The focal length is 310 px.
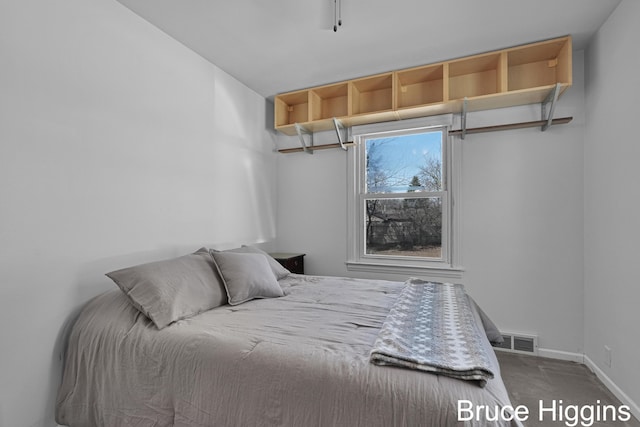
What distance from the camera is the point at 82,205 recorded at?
6.02ft

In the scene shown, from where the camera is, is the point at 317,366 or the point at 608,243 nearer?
the point at 317,366

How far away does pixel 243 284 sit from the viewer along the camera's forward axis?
6.77 ft

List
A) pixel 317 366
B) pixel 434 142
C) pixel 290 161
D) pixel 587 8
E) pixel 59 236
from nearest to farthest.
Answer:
pixel 317 366 < pixel 59 236 < pixel 587 8 < pixel 434 142 < pixel 290 161

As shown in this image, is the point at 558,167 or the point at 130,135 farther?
the point at 558,167

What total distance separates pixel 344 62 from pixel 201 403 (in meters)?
2.72

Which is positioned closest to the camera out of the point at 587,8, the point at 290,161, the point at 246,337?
the point at 246,337

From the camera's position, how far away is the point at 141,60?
7.22ft

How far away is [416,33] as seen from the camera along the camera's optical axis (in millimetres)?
2379

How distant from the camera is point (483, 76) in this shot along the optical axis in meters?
2.88

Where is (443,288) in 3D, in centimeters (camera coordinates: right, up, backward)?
(89, -54, -227)

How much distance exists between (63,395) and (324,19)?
9.03 ft

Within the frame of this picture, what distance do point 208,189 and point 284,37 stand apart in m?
1.40

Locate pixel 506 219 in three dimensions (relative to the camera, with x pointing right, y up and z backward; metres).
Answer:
(1.70, -0.05, -2.85)

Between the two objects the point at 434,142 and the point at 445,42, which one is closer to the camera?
the point at 445,42

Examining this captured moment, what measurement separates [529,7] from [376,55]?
1096 millimetres

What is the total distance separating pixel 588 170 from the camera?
2549mm

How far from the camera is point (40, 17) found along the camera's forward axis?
5.48 feet

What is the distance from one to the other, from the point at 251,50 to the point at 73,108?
54.9 inches

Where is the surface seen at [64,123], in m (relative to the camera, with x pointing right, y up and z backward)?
(-1.44, 0.51, -1.77)

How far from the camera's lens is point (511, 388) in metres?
2.23

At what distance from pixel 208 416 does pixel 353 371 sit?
0.65 metres

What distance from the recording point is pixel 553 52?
256 centimetres
